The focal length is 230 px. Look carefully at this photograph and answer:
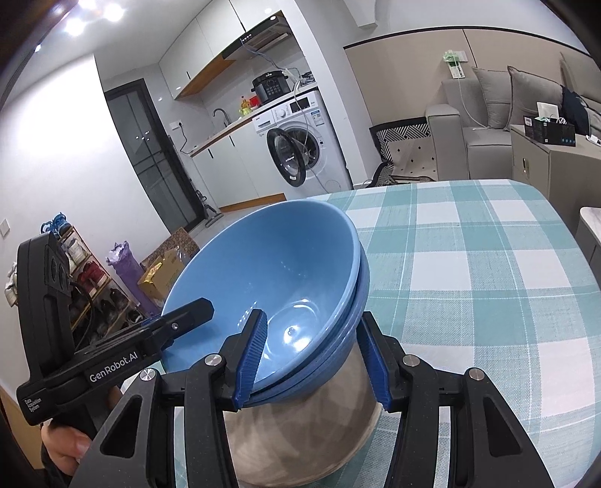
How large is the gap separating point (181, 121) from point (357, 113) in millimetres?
2069

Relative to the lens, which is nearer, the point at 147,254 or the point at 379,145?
the point at 147,254

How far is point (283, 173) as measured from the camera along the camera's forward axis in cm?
171.7

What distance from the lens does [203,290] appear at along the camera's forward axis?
7.94 inches

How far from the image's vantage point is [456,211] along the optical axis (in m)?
0.335

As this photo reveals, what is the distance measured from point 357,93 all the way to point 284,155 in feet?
2.624

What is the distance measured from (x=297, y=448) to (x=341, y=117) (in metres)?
1.625

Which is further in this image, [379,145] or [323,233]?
[379,145]

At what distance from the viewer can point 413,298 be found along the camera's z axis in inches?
9.47

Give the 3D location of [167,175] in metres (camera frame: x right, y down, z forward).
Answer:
(-1.618, -0.953, 2.097)

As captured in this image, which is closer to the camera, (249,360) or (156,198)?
(249,360)

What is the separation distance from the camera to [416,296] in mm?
242

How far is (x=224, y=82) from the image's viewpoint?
1.927 metres

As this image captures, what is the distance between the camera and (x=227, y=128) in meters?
1.801

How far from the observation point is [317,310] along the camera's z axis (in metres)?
0.191

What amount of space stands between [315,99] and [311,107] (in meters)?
0.069

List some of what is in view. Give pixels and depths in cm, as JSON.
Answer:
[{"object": "blue bowls", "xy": [274, 269], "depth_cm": 21.7}, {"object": "round table", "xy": [488, 263], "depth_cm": 22.7}, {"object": "beige plate", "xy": [300, 443], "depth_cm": 14.3}]

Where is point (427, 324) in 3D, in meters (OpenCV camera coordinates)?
(0.118, 0.066, 0.208)
